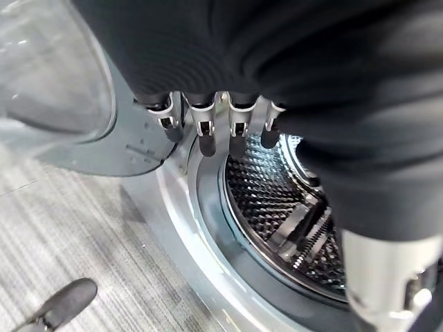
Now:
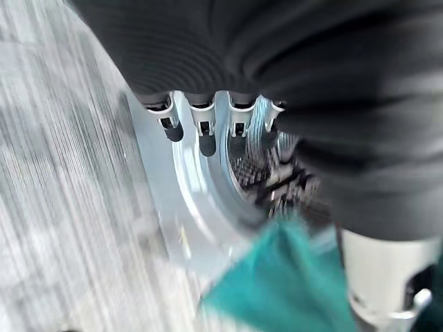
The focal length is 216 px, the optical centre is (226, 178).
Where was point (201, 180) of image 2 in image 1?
[220, 263]
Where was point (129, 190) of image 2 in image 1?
[159, 279]
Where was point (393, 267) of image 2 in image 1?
on the gripper
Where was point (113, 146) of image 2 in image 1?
[129, 243]
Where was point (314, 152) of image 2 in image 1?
on the gripper
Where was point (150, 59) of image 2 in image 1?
on the gripper
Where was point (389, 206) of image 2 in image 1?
on the gripper
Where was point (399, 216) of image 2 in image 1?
on the gripper
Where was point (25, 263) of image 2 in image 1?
out of view
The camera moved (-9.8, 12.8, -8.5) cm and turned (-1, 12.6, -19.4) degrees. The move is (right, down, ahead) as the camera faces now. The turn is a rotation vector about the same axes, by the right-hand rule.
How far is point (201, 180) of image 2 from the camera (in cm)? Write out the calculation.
Same point in image 1: (220, 263)
Lens distortion: small
Without the rotation = (220, 263) rotated by (1, -12.6, 19.4) degrees = (144, 247)
Disparity in y = 247 - 180 = 67 px
Pixels from centre = 247 - 178 = 69 px
Depth = (focal length * move down - pixels from centre * move ahead) / disparity = (216 * 12.8 - 69 * (-8.5)) / 67 = (2764.8 - (-586.5)) / 67 = 3351.3 / 67 = 50.0 cm
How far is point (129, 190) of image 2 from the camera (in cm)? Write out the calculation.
Same point in image 1: (159, 279)
Lens distortion: small
Without the rotation = (159, 279) rotated by (1, -12.6, 19.4) degrees = (70, 247)
Disparity in x = 70 - 129 = -59 px
Pixels from centre = 70 - 226 = -156 px
Depth = (focal length * move right - pixels from centre * move ahead) / disparity = (216 * (-9.8) - (-156) * (-8.5)) / (-59) = (-2116.8 - 1326) / (-59) = -3442.8 / (-59) = 58.4 cm
